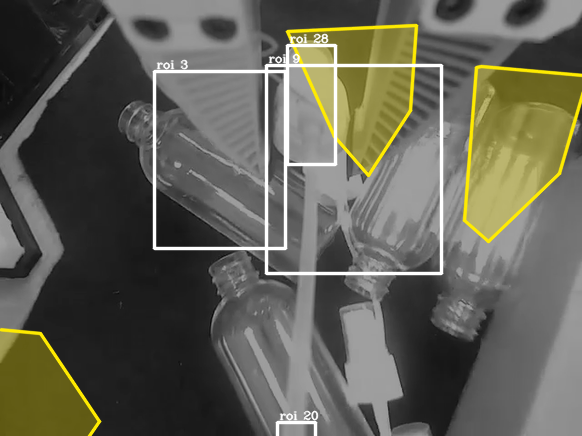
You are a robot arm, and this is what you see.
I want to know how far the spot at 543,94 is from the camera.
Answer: 0.248 m.
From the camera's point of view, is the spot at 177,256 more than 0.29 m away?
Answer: No.
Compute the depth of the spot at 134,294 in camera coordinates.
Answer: 0.201 m.
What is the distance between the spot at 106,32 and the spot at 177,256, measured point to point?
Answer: 0.131 m.
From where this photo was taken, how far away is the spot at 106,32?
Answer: 0.227 m.
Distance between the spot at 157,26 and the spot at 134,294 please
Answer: 0.153 m.
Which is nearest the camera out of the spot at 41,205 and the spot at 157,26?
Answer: The spot at 157,26.
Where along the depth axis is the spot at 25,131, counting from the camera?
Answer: 0.212 m.
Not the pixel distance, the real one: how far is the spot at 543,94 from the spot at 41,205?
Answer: 0.285 m.
